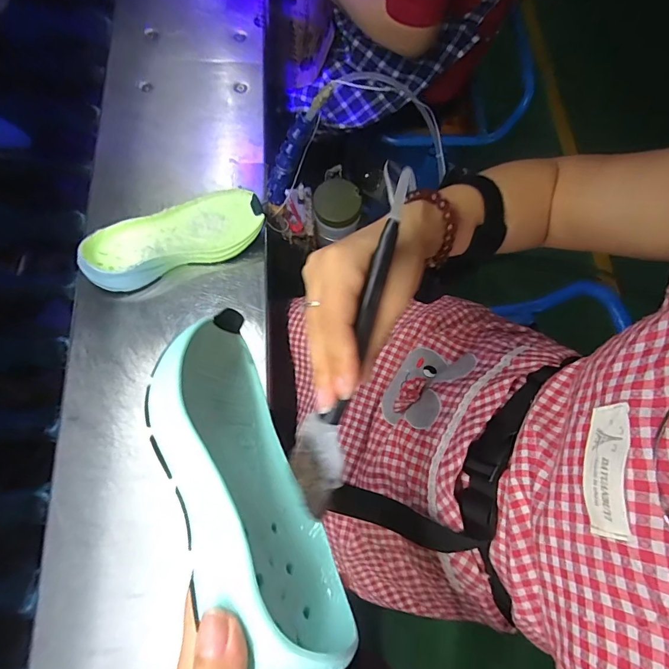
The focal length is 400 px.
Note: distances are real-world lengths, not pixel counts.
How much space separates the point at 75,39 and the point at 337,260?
0.89 metres

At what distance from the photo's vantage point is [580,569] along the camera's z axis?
0.21 m

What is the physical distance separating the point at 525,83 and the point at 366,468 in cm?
85.3

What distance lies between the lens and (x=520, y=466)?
0.30 meters

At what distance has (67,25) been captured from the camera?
2.512ft

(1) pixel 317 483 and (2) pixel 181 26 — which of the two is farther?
(2) pixel 181 26

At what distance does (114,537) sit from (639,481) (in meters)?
0.49

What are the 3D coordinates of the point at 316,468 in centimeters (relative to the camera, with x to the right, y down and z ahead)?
(-0.9, 7.9, 23.7)

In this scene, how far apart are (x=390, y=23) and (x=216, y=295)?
48.4cm

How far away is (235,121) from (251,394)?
51.9cm

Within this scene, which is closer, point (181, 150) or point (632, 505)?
point (632, 505)

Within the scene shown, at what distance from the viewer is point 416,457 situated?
0.39m

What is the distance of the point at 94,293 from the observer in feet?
1.77

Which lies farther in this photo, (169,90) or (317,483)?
(169,90)

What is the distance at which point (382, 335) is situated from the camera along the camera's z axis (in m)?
0.24

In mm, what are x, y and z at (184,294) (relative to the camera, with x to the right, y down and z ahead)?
(-196, -51, 549)

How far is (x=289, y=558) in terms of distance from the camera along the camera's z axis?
214 mm

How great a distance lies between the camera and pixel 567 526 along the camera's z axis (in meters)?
0.22

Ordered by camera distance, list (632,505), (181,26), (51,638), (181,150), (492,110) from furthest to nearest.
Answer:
(492,110)
(181,26)
(181,150)
(51,638)
(632,505)

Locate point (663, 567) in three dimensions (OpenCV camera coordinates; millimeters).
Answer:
(143, 102, 166)

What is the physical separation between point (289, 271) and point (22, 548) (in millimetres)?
558

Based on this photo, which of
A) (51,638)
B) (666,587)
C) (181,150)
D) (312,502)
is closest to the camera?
(666,587)

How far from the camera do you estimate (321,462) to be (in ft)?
0.78
